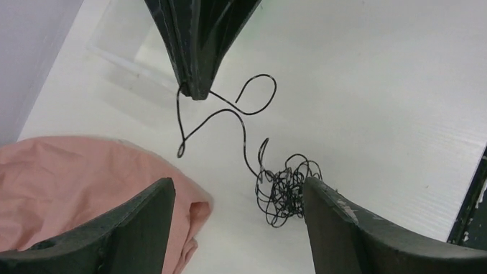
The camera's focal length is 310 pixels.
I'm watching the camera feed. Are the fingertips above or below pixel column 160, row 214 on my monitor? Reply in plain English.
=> In the picture, the fingertips are above pixel column 160, row 214.
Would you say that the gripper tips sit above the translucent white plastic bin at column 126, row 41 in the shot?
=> No.
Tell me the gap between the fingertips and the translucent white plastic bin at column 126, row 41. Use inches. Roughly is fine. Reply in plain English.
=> The Euclidean distance from the gripper fingertips to the translucent white plastic bin at column 126, row 41 is 17 inches.
